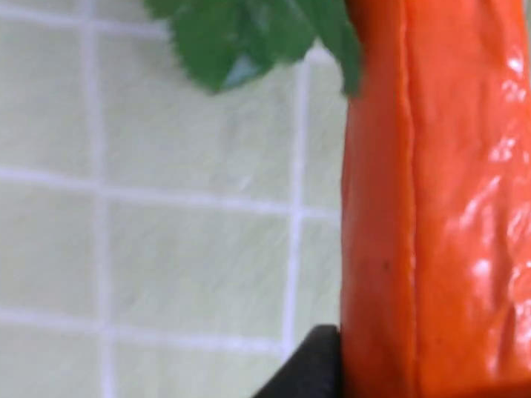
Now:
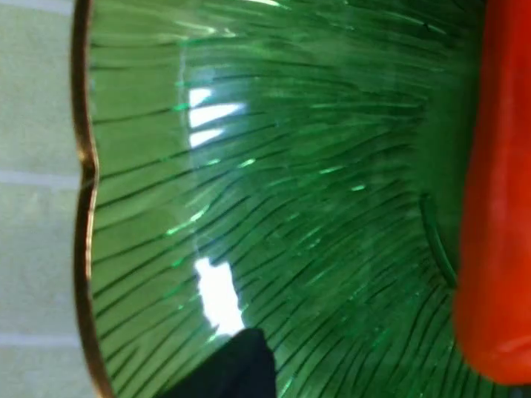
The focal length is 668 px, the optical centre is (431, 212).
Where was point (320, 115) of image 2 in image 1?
out of view
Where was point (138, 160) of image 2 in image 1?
out of view
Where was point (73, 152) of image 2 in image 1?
out of view
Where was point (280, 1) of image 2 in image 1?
out of view
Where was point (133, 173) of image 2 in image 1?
out of view
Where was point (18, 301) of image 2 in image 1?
out of view
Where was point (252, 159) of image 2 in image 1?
out of view
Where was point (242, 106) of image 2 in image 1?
out of view
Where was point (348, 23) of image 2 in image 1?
out of view
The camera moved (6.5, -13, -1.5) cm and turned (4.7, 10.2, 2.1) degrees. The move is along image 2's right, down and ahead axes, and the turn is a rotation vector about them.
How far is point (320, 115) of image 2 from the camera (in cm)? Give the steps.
In image 1: out of view, so can't triangulate
Depth by eye: about 15.9 cm
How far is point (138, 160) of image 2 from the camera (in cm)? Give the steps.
In image 1: out of view, so can't triangulate
Depth by eye: about 13.2 cm
